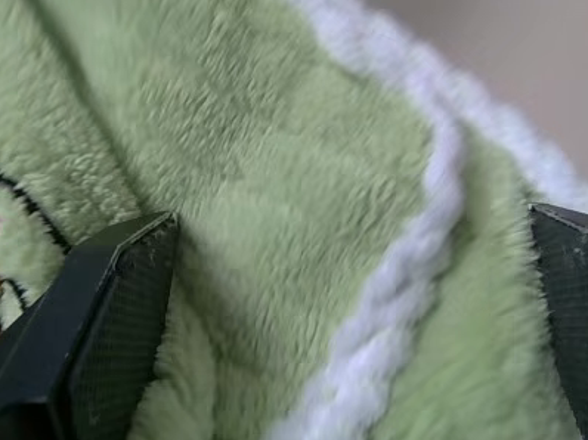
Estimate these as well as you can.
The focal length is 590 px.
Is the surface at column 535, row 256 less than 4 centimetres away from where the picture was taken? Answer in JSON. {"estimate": false}
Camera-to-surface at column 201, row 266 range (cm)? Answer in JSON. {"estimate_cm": 9.7}
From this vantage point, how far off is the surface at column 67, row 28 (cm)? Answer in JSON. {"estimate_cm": 10.0}
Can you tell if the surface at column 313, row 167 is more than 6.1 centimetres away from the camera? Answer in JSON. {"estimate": true}
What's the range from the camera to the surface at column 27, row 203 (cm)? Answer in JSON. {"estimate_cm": 9.0}
